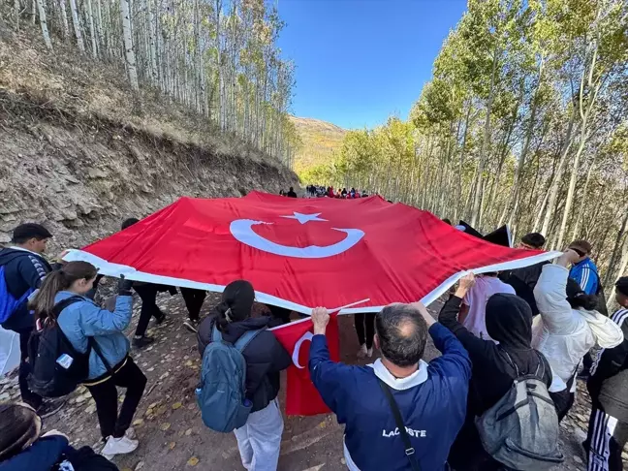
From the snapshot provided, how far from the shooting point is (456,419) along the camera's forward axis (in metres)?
1.59

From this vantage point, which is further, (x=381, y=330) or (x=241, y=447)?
(x=241, y=447)

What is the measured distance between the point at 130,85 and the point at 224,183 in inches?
204

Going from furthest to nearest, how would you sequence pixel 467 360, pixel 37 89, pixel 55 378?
pixel 37 89
pixel 55 378
pixel 467 360

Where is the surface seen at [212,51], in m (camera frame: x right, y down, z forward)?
(-8.06, -14.62, 22.75)

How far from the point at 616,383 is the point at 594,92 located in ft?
41.7

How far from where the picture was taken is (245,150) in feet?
66.4

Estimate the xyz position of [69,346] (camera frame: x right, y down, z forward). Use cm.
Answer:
(-199, 90, 233)

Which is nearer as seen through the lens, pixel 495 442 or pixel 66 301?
pixel 495 442

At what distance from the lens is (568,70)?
11359 mm

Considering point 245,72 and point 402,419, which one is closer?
point 402,419

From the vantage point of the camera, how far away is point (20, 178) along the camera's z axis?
5.43m

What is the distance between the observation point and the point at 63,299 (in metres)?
2.33

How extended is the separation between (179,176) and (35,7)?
8.45m

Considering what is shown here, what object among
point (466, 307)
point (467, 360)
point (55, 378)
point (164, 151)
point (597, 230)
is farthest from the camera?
point (597, 230)

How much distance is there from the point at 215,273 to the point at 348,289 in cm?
147

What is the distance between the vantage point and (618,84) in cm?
1103

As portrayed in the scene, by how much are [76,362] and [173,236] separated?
1658 mm

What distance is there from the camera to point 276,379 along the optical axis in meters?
2.47

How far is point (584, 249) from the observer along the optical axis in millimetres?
3795

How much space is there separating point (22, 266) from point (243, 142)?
20734mm

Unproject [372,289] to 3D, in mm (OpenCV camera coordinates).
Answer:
(630, 578, 3068)

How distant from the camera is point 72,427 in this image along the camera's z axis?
3287 mm
